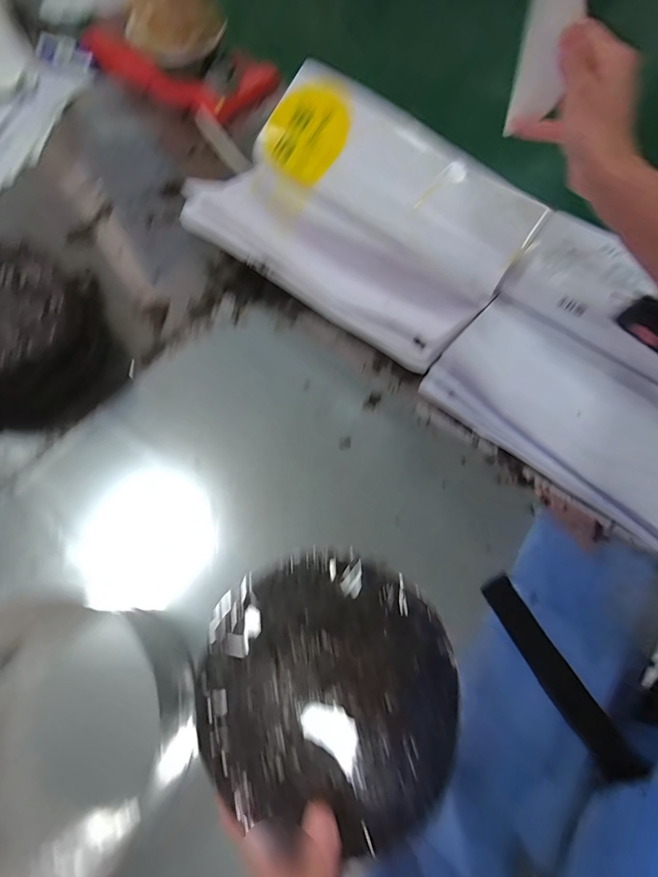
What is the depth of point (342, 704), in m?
0.266
